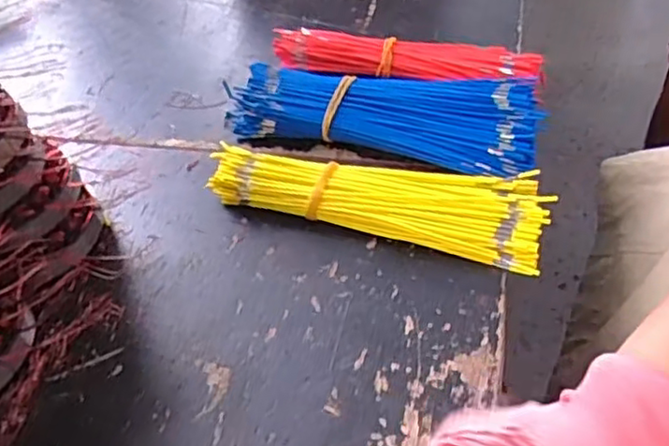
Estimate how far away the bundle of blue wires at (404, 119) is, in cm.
53.7
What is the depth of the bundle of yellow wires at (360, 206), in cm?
47.8
